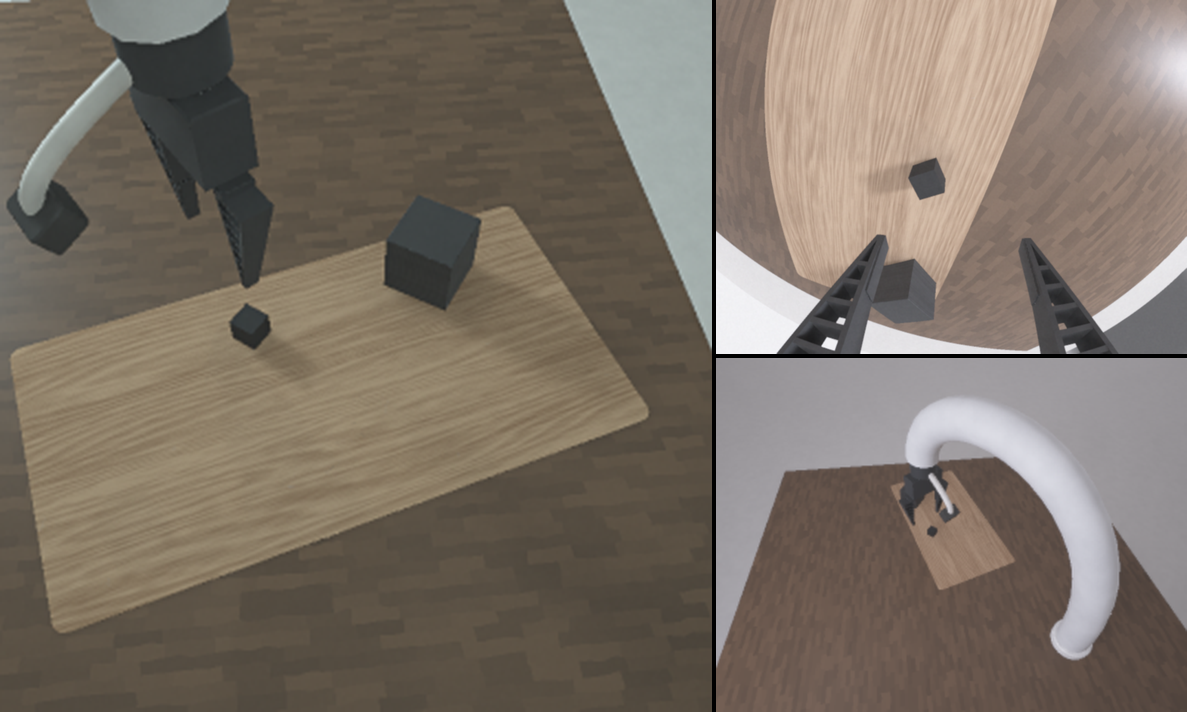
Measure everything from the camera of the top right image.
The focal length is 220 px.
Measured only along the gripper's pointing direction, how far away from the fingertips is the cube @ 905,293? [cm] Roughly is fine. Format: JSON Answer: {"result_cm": 4}
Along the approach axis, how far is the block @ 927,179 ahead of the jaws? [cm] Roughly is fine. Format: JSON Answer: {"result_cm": 6}
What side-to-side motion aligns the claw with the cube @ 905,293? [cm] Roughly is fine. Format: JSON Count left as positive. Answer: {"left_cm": 5}
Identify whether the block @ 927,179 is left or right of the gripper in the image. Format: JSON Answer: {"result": "left"}
